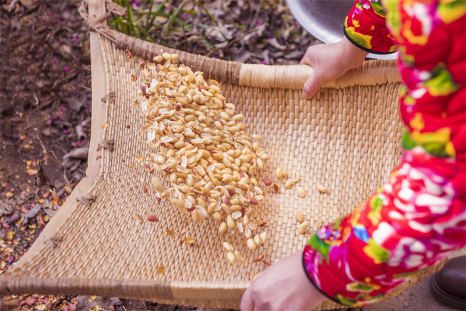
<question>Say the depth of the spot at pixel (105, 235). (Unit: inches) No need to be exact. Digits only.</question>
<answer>36</answer>
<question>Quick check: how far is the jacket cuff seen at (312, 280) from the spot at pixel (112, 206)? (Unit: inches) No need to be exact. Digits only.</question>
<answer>20</answer>
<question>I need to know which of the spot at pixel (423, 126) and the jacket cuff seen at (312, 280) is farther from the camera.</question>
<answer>jacket cuff seen at (312, 280)</answer>
